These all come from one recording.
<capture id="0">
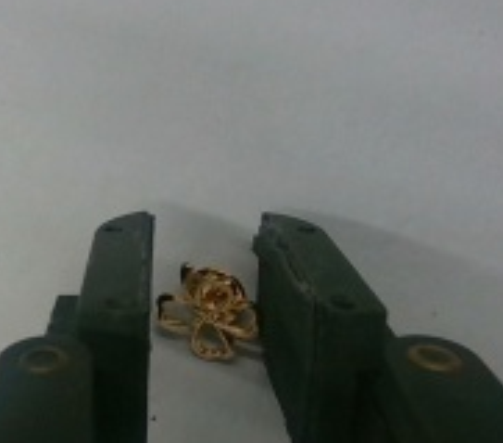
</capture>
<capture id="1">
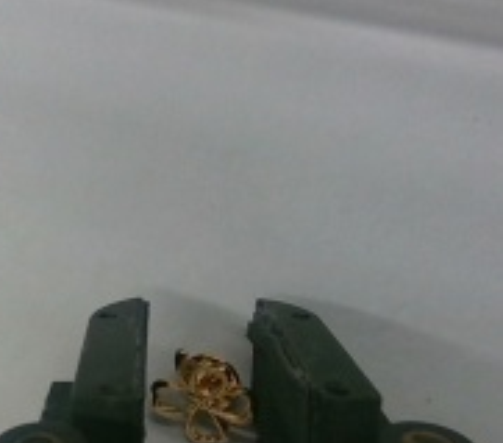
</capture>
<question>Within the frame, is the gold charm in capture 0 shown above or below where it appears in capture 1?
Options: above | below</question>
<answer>above</answer>
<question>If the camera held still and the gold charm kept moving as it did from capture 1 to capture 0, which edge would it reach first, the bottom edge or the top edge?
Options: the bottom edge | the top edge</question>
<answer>the top edge</answer>
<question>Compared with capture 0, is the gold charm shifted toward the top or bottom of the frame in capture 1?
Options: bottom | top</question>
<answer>bottom</answer>
